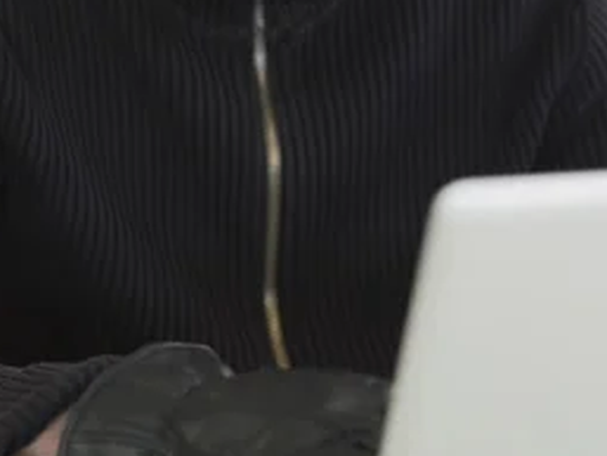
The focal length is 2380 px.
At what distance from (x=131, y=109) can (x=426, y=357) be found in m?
0.78

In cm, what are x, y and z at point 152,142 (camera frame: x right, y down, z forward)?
(-11, -6, 170)

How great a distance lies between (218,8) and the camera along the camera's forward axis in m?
1.69

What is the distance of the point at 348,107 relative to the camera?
5.61 feet

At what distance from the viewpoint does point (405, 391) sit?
0.95 meters

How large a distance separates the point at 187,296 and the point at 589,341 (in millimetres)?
764

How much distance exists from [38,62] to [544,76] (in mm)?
373

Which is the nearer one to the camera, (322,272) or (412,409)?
(412,409)

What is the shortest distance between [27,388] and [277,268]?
46 centimetres

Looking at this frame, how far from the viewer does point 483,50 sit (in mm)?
1758

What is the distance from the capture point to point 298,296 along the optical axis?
5.67 ft

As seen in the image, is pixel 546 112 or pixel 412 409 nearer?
pixel 412 409

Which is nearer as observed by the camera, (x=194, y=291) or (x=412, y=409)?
(x=412, y=409)

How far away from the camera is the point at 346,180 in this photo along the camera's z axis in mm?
1720

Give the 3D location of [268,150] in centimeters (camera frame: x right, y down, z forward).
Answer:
(-3, -6, 170)

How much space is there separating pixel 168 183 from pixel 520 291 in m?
0.79

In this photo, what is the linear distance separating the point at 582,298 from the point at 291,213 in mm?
783

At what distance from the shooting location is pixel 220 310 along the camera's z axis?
171 cm

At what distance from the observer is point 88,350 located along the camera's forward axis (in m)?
1.71

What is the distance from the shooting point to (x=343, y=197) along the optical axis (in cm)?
172

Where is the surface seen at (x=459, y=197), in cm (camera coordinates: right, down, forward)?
(6, -1, 91)
